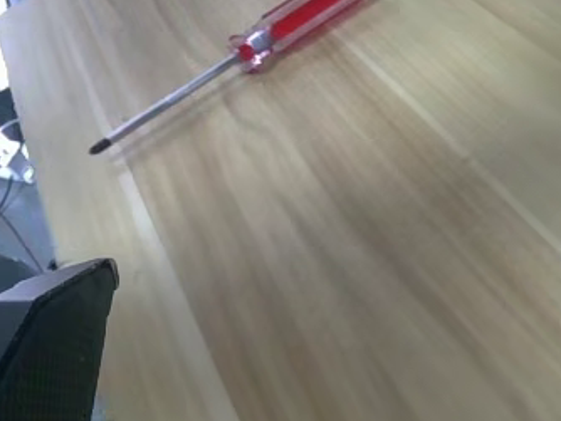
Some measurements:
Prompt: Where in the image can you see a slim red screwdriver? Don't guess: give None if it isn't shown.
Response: column 234, row 47

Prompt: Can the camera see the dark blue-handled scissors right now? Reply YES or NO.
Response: NO.

